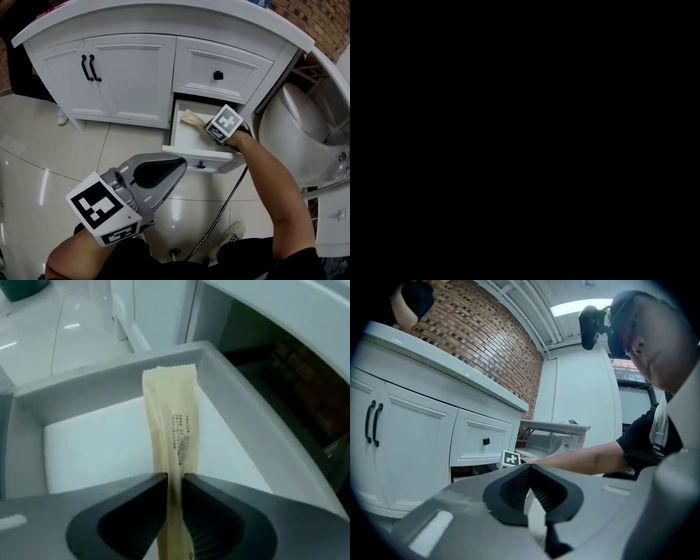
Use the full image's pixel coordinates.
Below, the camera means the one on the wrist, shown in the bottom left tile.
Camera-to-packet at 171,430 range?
11.6 centimetres
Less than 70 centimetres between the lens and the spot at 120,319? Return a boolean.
true
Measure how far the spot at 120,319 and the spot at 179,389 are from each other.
56.3 centimetres
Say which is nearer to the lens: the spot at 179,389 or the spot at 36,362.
the spot at 179,389
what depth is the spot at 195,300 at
13.9 centimetres
